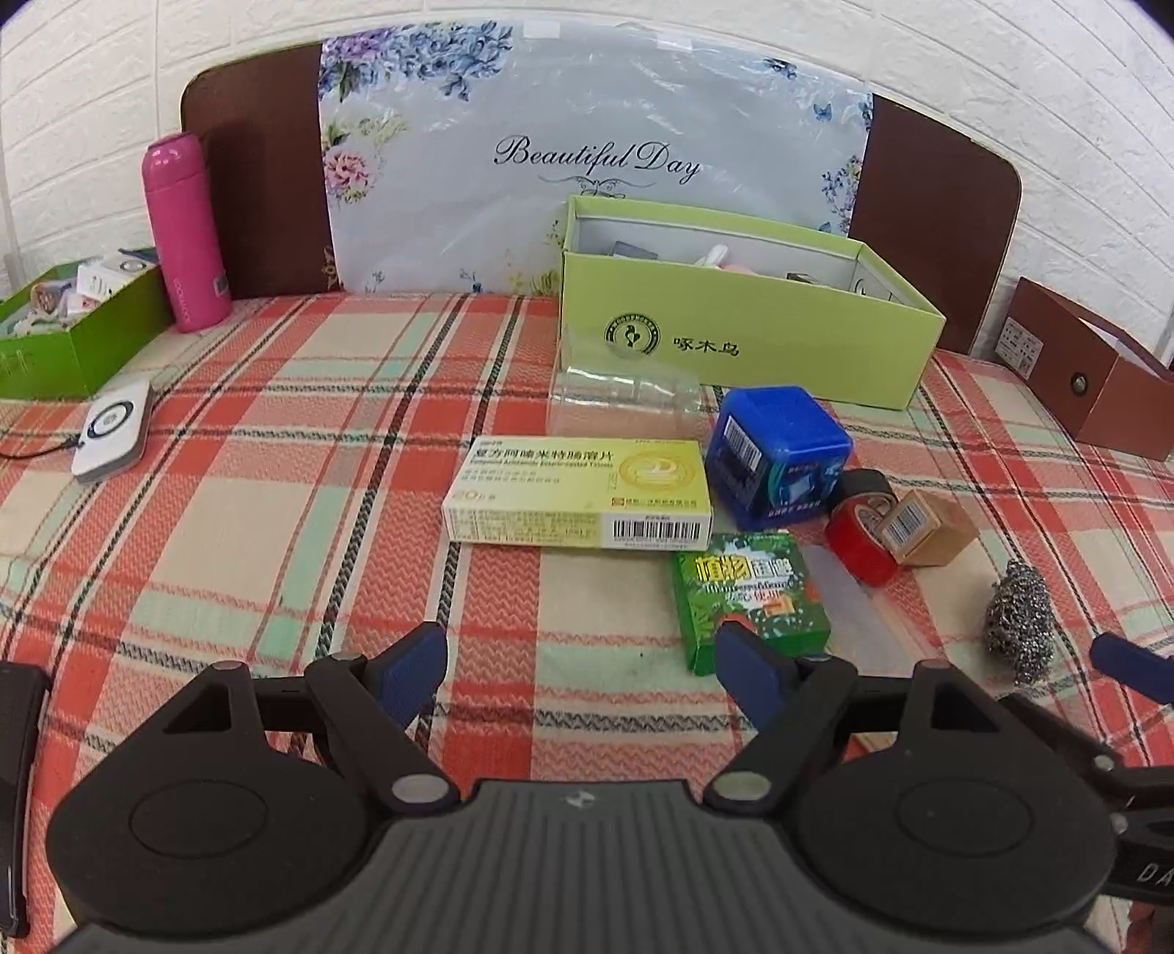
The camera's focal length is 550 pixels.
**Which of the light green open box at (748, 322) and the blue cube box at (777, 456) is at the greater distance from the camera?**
The light green open box.

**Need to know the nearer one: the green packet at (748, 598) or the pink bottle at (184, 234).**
The green packet.

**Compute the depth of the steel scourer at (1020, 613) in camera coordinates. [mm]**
203 millimetres.

